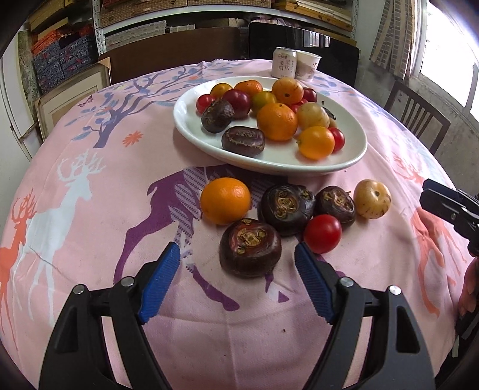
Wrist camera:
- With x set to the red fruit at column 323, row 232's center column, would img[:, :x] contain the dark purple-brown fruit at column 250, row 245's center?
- yes
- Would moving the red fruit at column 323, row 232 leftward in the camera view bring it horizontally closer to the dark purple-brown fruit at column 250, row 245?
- yes
